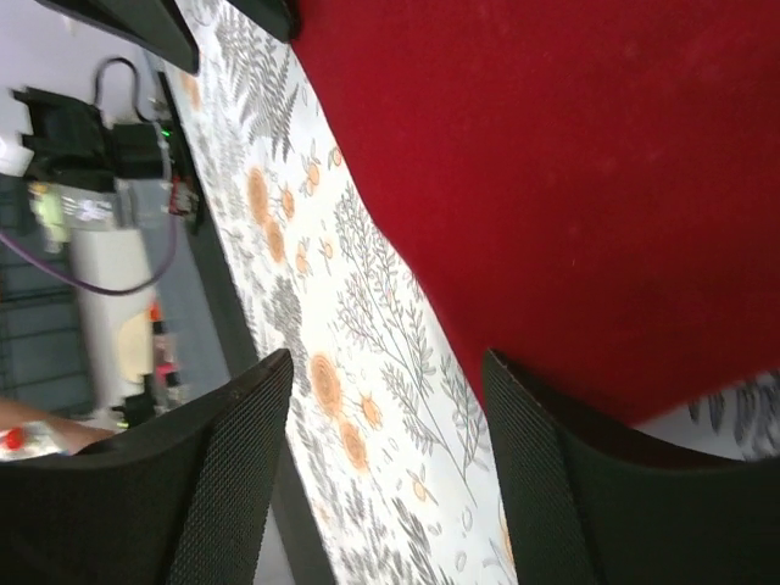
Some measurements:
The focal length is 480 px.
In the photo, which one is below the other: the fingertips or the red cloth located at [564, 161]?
the fingertips

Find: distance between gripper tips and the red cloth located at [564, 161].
approx 7.6 cm

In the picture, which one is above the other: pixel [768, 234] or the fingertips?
pixel [768, 234]

